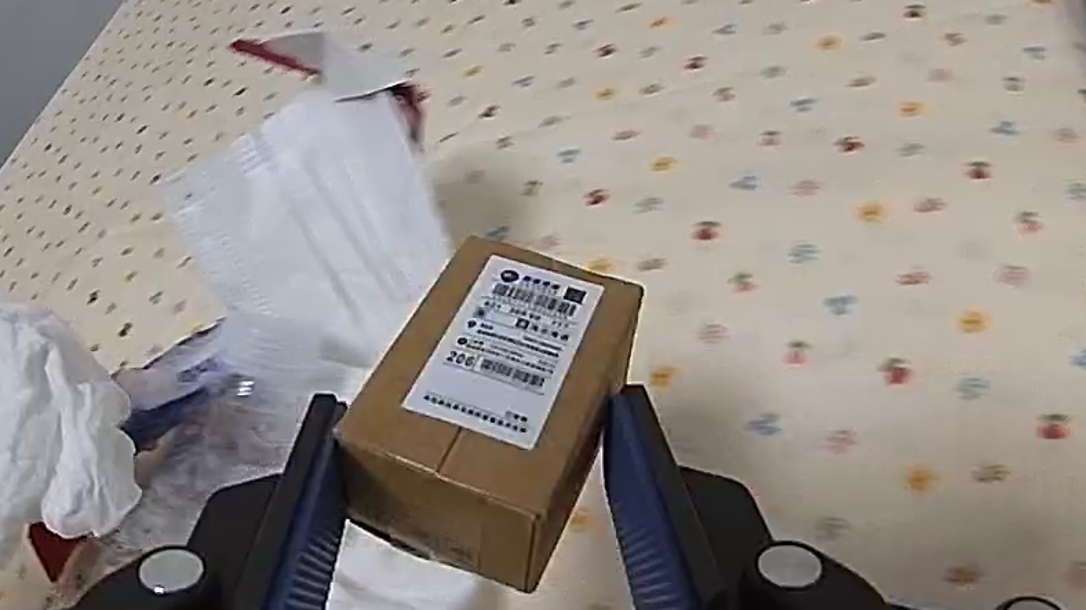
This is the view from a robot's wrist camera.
- If the robot picked up the small brown cardboard box at (x=469, y=439) and set it down at the white tissue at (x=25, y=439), would the object move farther from the camera or closer to the camera?
= farther
- Measured against the cloth at (x=744, y=48), does the small brown cardboard box at (x=469, y=439) sit left or right in the frame?
= left
- Left or right: which way does the white tissue travel to reach the small brown cardboard box at (x=469, y=439) in this shot?
= right
- Okay, so there's the white tissue. Is the cloth at (x=744, y=48) farther from the camera than that, or closer?
= farther
- Would a finger opening of 1 centimeter be too small for the small brown cardboard box at (x=469, y=439)? True or false?
= true
- Which direction on screen, down or up, brings the cloth at (x=744, y=48) to the white tissue?
= down
- For moving the cloth at (x=744, y=48) to the small brown cardboard box at (x=469, y=439), state the direction in the image: up or down.
= down
